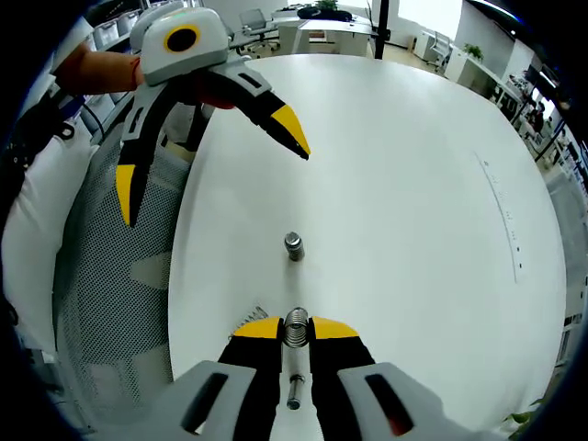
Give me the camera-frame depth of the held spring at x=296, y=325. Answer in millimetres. It's 107 mm away.
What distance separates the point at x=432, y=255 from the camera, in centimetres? Close to 20.3 cm.
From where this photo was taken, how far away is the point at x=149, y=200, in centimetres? Maybe 22.3 cm.
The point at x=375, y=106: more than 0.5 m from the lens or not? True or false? False.
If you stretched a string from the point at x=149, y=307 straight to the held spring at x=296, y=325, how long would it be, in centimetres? Around 23.1 cm, point to point.
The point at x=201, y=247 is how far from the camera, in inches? I'd estimate 8.9 in.
